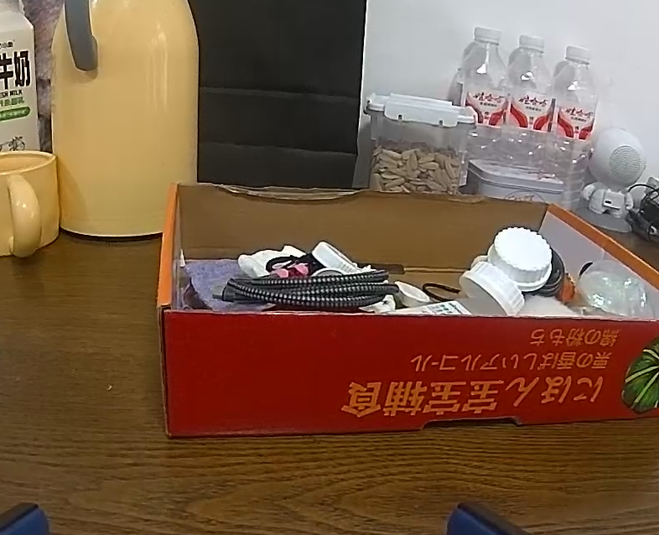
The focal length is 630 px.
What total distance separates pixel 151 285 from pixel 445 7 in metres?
0.53

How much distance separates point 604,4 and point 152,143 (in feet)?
2.08

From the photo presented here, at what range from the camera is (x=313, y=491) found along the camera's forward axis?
0.27 m

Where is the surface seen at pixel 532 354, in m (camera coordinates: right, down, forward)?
(0.107, 0.043, 0.314)

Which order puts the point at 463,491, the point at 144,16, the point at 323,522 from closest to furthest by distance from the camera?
1. the point at 323,522
2. the point at 463,491
3. the point at 144,16

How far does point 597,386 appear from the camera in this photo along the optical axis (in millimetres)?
335

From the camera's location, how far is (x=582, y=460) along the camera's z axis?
0.31 m

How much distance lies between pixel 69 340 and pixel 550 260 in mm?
307

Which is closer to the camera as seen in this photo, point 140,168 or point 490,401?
point 490,401

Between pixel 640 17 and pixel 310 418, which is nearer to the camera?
pixel 310 418

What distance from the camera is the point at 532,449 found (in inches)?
12.59

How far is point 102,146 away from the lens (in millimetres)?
523

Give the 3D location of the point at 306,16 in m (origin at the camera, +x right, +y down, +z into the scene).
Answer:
(-0.018, -0.270, 0.635)

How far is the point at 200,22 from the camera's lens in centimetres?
63.7

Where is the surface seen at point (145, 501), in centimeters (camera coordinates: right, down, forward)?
(-8.0, 10.2, 25.3)

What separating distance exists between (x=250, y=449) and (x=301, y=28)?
19.27 inches

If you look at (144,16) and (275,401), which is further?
(144,16)

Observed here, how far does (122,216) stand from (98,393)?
258 mm

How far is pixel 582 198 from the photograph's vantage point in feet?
2.71

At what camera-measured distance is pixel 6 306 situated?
41.1 centimetres

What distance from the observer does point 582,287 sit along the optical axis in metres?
0.39

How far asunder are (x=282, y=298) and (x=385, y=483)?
0.10 meters

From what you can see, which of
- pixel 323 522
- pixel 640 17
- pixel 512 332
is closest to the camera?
pixel 323 522
